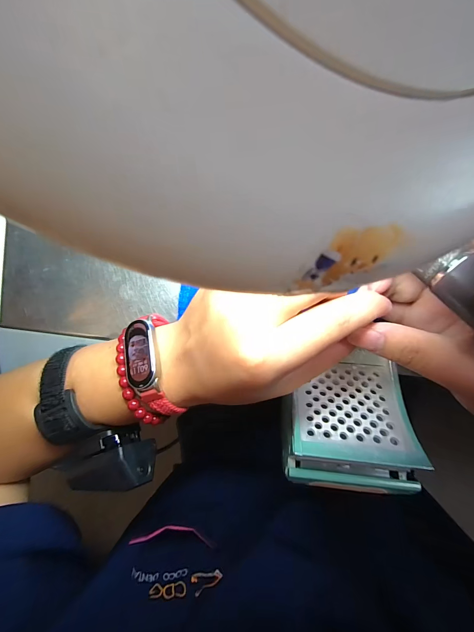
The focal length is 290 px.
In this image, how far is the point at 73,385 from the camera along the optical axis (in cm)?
20.3

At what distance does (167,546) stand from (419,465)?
0.25 metres

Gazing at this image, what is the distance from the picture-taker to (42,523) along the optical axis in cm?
24.0

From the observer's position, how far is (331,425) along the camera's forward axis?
7.46 inches

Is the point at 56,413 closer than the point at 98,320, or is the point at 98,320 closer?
the point at 56,413

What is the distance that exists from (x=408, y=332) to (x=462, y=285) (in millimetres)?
31

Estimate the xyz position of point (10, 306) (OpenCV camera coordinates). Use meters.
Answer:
(-0.202, -0.009, 0.263)

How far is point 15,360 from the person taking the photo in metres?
0.27

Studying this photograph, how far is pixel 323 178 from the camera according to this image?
0.18m

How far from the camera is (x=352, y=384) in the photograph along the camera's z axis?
21.1 centimetres

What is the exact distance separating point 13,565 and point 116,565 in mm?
80

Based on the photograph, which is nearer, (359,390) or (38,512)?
(359,390)

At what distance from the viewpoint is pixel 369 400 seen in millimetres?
202

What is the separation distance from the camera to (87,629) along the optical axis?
230mm

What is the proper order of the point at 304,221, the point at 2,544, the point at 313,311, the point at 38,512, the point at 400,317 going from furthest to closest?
the point at 38,512
the point at 2,544
the point at 400,317
the point at 304,221
the point at 313,311

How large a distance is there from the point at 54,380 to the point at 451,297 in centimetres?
24.7

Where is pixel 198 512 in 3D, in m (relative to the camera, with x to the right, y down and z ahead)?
(-0.042, 0.214, 0.320)

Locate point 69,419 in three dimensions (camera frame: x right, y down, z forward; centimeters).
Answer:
(-11.2, 6.9, 19.7)

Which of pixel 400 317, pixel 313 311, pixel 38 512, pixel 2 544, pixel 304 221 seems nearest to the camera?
pixel 313 311

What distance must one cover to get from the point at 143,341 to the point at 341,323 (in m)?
0.12

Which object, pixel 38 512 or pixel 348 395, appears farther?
pixel 38 512

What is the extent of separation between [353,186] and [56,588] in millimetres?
362

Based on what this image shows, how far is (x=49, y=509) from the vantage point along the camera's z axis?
0.25m
